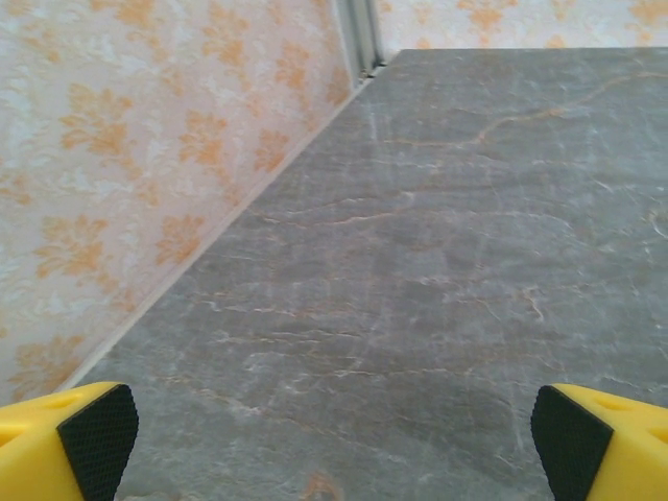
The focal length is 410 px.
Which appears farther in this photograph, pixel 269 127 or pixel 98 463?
pixel 269 127

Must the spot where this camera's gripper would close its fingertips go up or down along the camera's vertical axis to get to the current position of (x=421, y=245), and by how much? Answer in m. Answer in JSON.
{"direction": "up", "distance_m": 0.038}

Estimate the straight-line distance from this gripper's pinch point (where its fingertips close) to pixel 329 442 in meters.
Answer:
0.115

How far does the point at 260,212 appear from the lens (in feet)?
1.090

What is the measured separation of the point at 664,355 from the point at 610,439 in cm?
15.3

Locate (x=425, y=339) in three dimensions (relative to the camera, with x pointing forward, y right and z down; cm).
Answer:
(21.8, 5.1, 4.7)

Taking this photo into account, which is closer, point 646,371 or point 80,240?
point 646,371

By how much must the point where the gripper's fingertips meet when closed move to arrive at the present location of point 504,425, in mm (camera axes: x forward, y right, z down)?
(86, 76, 42)

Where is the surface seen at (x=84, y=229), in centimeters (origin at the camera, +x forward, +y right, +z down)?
(30.0, -18.0, -1.6)

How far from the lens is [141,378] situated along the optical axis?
248mm

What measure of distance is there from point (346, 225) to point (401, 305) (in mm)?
82

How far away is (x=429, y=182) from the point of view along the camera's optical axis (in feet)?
1.001

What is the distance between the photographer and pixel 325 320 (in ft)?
0.798

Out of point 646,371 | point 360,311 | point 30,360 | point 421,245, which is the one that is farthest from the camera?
point 30,360

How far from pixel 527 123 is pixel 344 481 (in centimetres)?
29.2

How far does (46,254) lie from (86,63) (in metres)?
0.134

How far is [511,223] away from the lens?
257 millimetres

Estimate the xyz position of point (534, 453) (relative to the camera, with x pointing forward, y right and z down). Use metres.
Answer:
(0.169, 0.086, 0.084)

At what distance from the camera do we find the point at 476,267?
0.792ft

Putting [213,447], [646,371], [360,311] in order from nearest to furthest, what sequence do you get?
[646,371], [213,447], [360,311]

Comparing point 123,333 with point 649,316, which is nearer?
point 649,316

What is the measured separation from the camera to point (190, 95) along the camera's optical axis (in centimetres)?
35.0

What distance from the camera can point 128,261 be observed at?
336 millimetres

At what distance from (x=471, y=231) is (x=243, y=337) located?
0.158 metres

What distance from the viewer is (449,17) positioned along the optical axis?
44.8 cm

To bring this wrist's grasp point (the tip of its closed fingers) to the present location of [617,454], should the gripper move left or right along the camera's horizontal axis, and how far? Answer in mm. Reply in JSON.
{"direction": "right", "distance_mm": 47}

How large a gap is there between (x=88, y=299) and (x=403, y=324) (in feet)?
0.798
